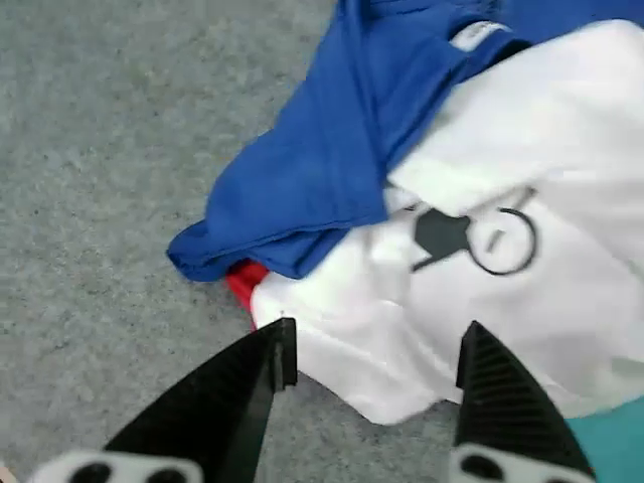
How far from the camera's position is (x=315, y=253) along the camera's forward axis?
0.233 metres

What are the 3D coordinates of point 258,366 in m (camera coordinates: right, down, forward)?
(-0.012, 0.030, 0.107)

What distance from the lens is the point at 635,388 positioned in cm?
22.4

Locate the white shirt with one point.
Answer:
(522, 251)

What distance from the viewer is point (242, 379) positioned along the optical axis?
10.1cm

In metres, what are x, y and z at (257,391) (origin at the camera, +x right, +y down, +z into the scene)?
(-0.012, 0.034, 0.102)

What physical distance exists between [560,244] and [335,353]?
0.388ft

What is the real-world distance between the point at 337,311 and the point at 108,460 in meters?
0.161

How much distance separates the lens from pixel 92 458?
74 millimetres

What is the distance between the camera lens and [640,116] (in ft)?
0.640

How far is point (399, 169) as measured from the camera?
0.735 feet

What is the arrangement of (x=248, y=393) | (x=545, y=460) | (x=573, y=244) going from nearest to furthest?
(x=545, y=460) → (x=248, y=393) → (x=573, y=244)

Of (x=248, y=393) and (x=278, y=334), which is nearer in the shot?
(x=248, y=393)

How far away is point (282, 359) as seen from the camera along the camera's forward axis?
12.1 centimetres

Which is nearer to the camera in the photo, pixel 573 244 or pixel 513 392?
pixel 513 392

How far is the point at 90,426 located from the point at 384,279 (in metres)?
0.221

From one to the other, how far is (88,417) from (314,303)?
0.184 metres

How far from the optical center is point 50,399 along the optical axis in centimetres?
30.4
